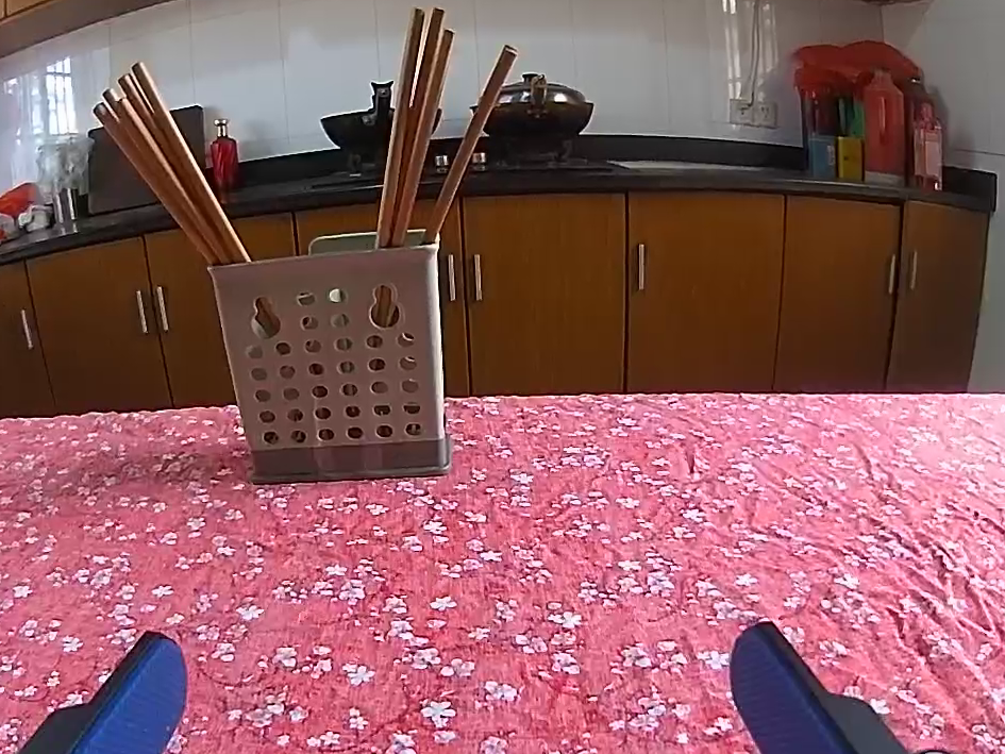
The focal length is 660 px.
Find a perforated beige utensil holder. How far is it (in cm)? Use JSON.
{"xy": [334, 341], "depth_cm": 37.1}
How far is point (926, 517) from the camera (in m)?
0.325
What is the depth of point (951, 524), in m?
0.315
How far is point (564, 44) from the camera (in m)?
1.709
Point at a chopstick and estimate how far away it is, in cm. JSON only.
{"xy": [405, 102], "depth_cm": 29.9}
